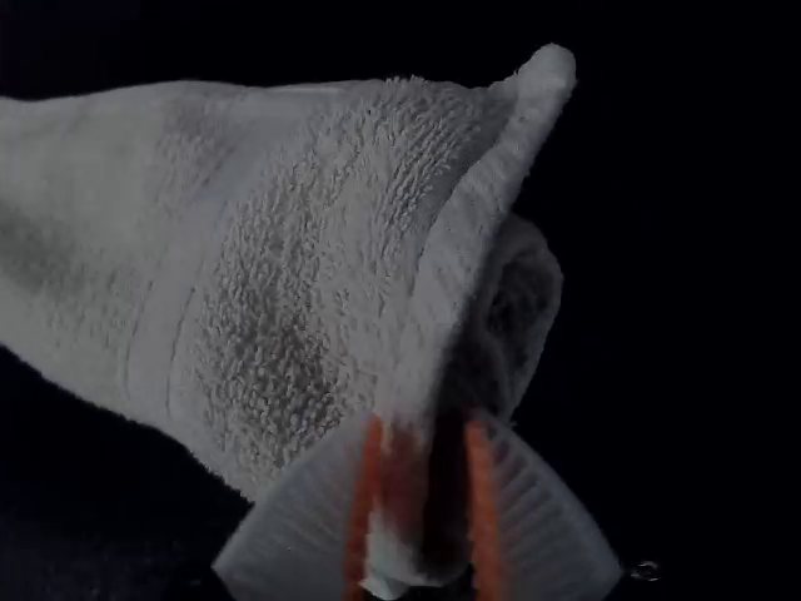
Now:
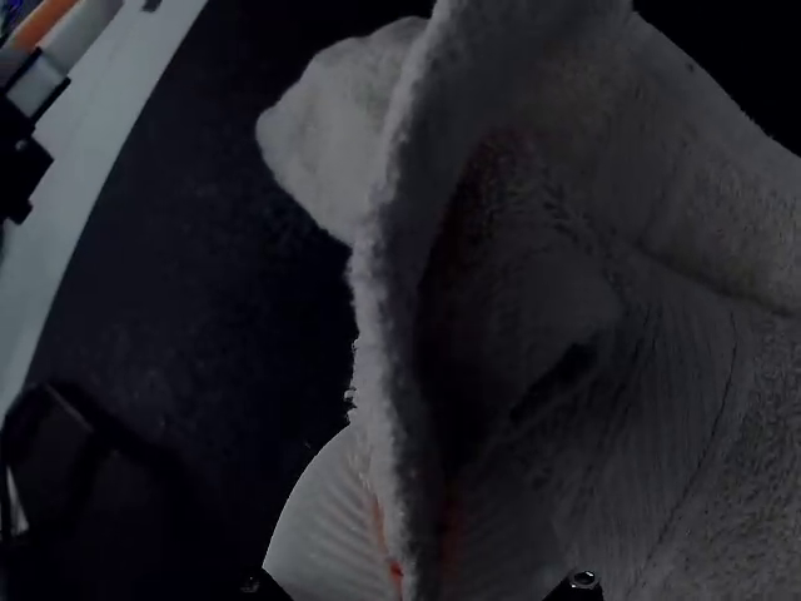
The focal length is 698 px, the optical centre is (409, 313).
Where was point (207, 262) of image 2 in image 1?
out of view
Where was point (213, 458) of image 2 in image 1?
out of view
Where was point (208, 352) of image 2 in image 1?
out of view
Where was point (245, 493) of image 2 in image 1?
out of view
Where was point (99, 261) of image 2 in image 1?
out of view
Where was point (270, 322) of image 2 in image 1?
out of view
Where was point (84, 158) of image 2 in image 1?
out of view
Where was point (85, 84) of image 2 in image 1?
out of view
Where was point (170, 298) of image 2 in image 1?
out of view
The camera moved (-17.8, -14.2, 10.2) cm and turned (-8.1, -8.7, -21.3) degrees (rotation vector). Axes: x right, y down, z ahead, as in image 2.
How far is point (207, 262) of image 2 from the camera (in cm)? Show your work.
Match in image 1: out of view, so can't triangulate
Depth by eye ≈ 34.4 cm
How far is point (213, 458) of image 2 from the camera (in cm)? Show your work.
Match in image 1: out of view, so can't triangulate
Depth by eye ≈ 30.5 cm
